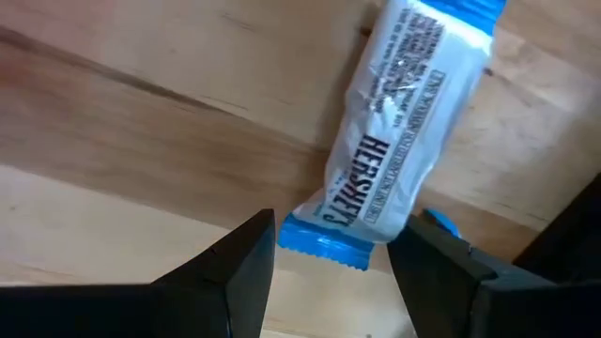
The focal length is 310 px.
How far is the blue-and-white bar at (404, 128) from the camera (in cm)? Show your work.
Physical span: about 2.9 cm
Opposite edges: (345, 101), (443, 146)
Apparent span = sqrt((443 - 345)^2 + (146 - 101)^2) = 108 px
Depth = focal length * physical span / apparent span = 310 * 2.9 / 108 = 8.3 cm
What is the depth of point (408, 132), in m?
0.078
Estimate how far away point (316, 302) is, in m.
0.138
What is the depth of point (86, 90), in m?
0.088
